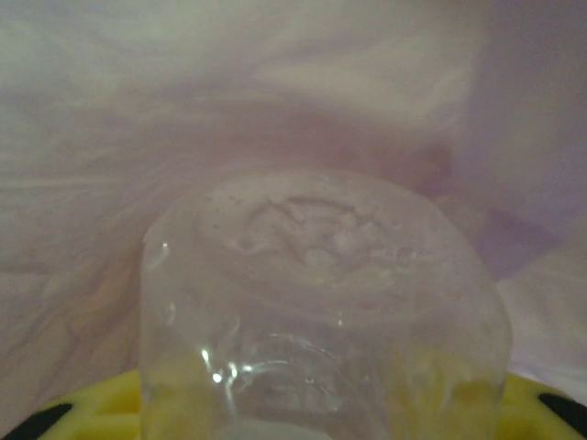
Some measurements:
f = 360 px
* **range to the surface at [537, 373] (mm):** 300
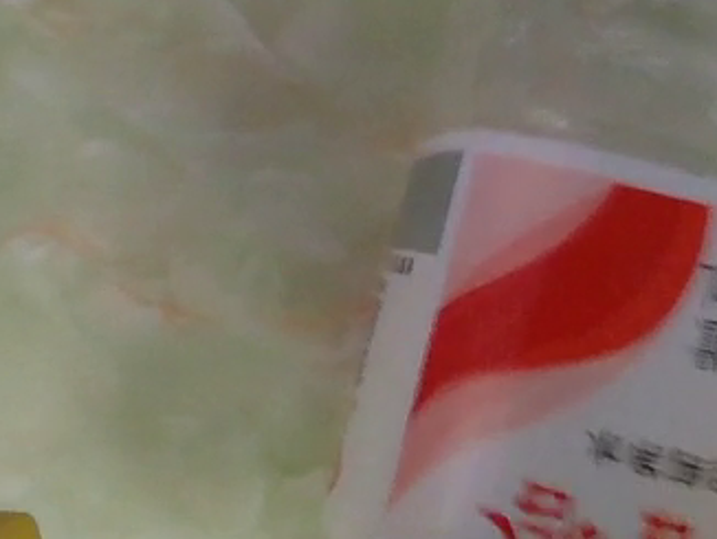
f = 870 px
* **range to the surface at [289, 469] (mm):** 146
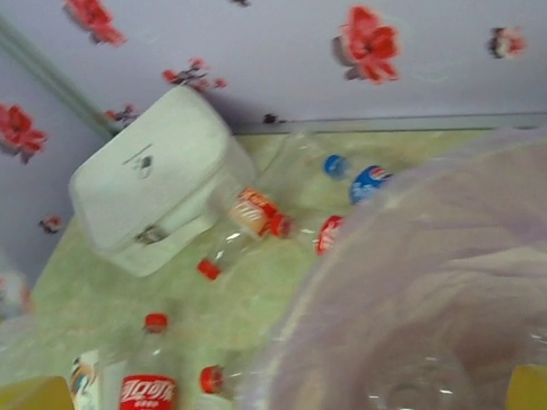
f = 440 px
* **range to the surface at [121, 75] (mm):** 785
